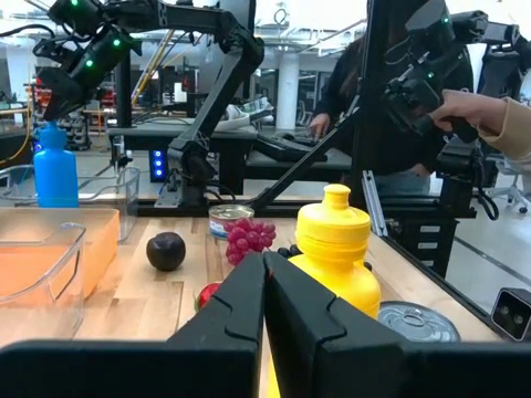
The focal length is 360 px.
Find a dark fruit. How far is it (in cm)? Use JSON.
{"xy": [165, 244], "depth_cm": 52.3}
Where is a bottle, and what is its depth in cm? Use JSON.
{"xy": [54, 159], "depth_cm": 65.2}
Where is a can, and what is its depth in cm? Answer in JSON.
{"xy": [224, 213], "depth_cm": 67.1}
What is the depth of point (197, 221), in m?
0.75
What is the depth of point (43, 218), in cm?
59.1
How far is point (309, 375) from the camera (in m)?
0.06
